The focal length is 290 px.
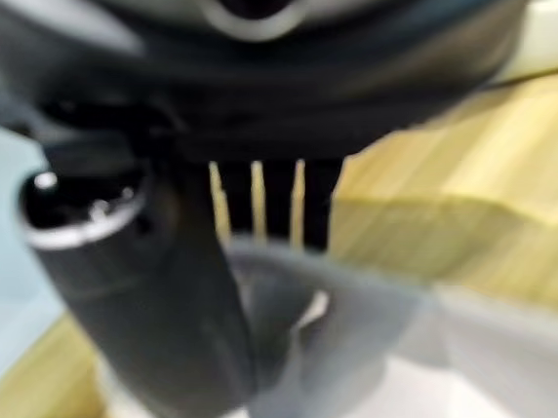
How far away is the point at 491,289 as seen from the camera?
11.2 centimetres

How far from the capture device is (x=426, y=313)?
11.2cm

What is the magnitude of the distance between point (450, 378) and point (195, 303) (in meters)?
0.10

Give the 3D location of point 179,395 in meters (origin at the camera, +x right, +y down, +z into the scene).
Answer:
(-0.026, 0.050, 0.077)

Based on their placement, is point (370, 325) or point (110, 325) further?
point (370, 325)

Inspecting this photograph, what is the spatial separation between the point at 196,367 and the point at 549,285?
122mm

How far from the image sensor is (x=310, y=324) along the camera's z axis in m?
0.12

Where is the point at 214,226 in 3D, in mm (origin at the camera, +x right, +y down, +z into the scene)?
(-16, 5, 74)

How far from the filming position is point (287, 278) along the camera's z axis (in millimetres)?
125

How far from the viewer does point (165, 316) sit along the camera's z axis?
0.06 m

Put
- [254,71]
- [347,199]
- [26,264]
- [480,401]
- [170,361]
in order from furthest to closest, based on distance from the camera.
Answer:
[26,264] → [347,199] → [480,401] → [170,361] → [254,71]

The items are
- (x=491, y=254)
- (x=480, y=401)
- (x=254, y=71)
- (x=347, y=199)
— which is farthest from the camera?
(x=347, y=199)

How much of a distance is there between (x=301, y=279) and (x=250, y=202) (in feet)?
0.13

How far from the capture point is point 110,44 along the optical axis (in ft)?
0.13

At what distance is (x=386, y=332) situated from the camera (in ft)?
0.37

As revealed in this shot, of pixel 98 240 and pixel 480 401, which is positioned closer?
pixel 98 240

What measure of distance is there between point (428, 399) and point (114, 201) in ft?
0.39

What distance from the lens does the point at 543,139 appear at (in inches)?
5.29

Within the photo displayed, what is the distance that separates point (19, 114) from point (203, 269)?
0.144ft

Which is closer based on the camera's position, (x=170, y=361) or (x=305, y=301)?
(x=170, y=361)

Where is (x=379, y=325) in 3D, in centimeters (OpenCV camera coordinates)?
(4.0, 4.6, 11.4)

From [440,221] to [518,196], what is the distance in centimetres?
3.1

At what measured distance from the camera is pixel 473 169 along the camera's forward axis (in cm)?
14.3
